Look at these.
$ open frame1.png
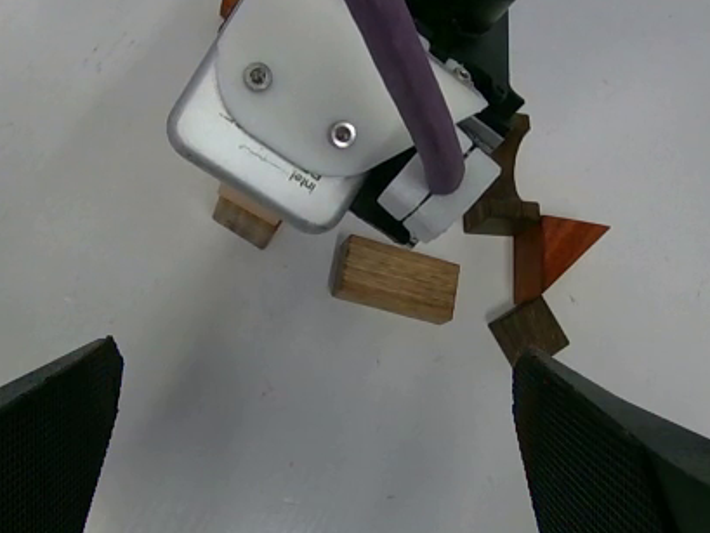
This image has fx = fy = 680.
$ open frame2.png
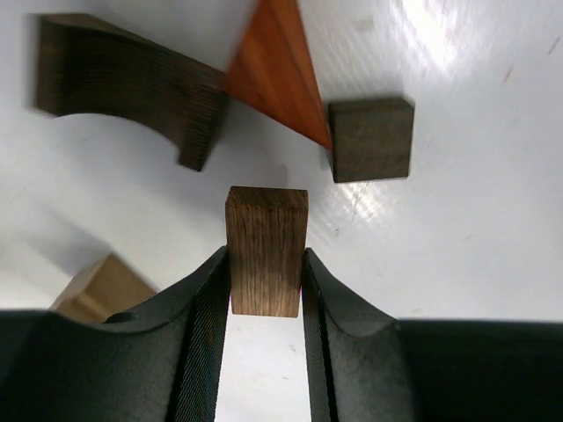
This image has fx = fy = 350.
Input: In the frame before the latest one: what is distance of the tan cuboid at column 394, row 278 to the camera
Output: 33.2 cm.
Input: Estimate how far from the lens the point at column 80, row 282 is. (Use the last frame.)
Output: 17.3 cm.
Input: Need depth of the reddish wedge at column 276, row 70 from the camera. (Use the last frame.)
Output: 11.3 cm.
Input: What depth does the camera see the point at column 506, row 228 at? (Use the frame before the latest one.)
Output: 36.0 cm.
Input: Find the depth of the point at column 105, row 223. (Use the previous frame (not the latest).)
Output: 31.1 cm.
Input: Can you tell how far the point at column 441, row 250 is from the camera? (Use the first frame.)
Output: 36.0 cm.
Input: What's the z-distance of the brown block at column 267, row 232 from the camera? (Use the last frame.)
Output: 12.8 cm.
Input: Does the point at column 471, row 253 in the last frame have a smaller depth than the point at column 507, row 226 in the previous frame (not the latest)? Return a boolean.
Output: True
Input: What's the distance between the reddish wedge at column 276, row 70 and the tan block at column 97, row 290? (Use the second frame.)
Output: 13.4 cm.
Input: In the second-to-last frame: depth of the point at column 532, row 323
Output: 34.9 cm.
